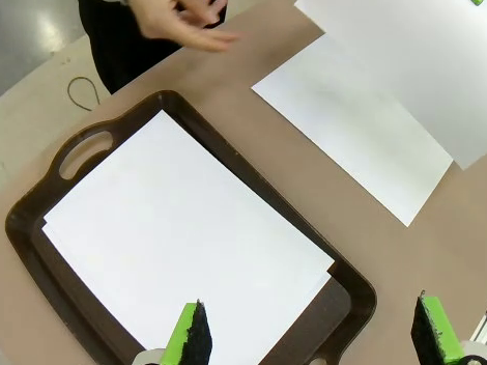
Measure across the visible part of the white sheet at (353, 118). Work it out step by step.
Physical size: about 29.3 cm
Edge pixels: (289, 61), (433, 189)
Apparent size = sqrt((433 - 289)^2 + (189 - 61)^2) = 193 px
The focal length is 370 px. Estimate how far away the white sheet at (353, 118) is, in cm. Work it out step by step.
Depth = focal length * physical size / apparent size = 370 * 29.3 / 193 = 56.2 cm
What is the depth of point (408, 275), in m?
0.477
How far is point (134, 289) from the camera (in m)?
0.387
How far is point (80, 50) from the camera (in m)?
1.464
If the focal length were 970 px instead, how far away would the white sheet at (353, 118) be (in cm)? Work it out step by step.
Depth = focal length * physical size / apparent size = 970 * 29.3 / 193 = 147.3 cm
